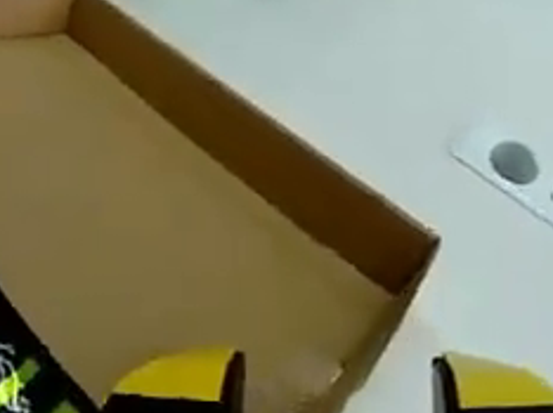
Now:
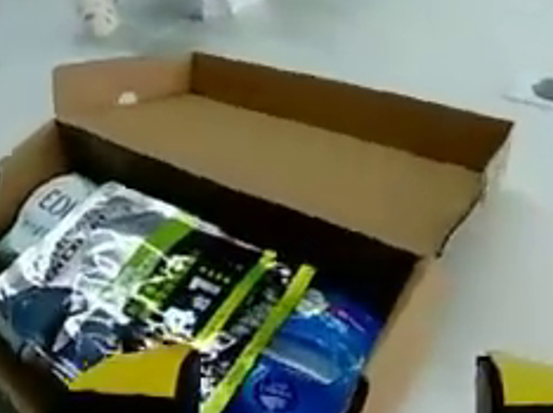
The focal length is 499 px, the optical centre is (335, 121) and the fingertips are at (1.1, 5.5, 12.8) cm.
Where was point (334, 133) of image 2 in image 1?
[214, 161]
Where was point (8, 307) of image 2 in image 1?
out of view
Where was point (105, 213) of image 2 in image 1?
out of view
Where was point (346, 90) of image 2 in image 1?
[244, 114]
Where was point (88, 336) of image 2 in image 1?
out of view
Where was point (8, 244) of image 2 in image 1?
out of view
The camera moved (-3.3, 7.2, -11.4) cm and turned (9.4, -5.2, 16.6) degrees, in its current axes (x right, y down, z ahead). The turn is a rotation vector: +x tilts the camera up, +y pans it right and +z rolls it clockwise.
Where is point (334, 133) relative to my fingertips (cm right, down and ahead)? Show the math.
Same point in image 1: (214, 161)
Lens distortion: small
Without the rotation = (214, 161) rotated by (-9.4, 5.2, -16.6) degrees = (286, 270)
Disparity in y = 270 - 133 = 137 px
Pixels from centre = 270 - 121 = 149 px
Depth = (focal length * move down - pixels from centre * move ahead) / disparity = (499 * 7.2 - 149 * (-11.4)) / 137 = (3592.8 - (-1698.6)) / 137 = 5291.4 / 137 = 38.6 cm
Right of the camera = (x - centre x) * depth / focal length = (334 - 335) * 38.6 / 499 = -0.1 cm
Down from the camera = (y - centre y) * depth / focal length = (133 - 121) * 38.6 / 499 = 0.9 cm
Offset = (right, down, depth) - fingertips = (-0.1, 0.9, 38.6) - (1.1, 5.5, 12.8) = (-1.2, -4.6, 25.8) cm
Between the fingers? no
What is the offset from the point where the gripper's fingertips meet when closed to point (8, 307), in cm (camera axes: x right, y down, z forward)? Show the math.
Same point in image 1: out of view, so can't triangulate
Depth by eye: about 21.0 cm
Right of the camera: about -17.4 cm
Down from the camera: about 9.9 cm
Offset = (right, down, depth) - fingertips = (-17.4, 9.9, 21.0) - (1.1, 5.5, 12.8) = (-18.5, 4.4, 8.2) cm
Between the fingers? no
